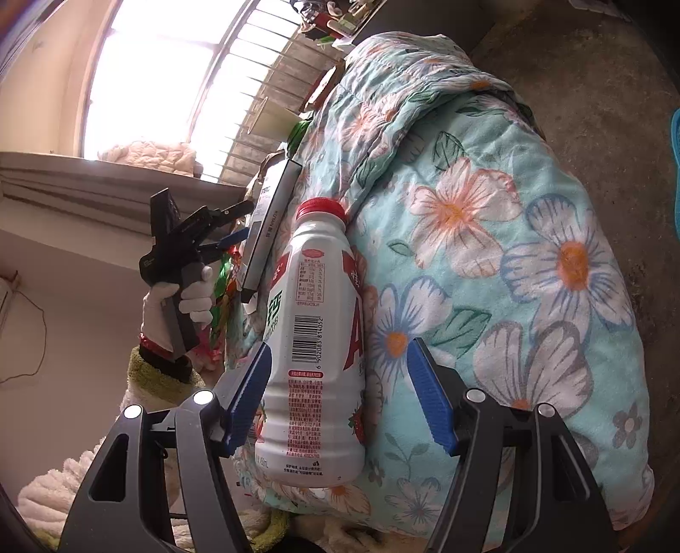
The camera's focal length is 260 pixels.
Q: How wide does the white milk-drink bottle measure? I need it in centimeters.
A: In reality, the white milk-drink bottle is 5.9 cm wide.
